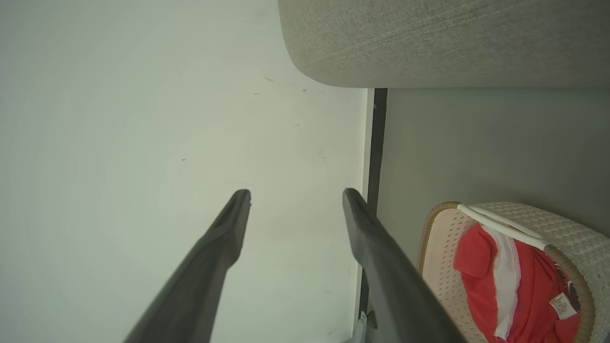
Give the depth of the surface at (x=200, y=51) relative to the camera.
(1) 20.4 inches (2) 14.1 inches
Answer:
(1)
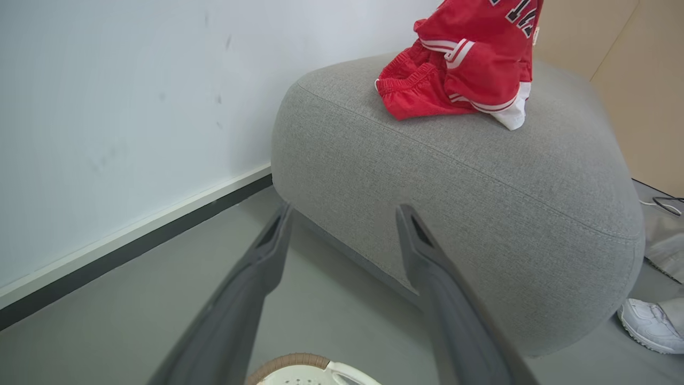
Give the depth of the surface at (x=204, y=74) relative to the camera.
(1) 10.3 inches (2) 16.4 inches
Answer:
(2)
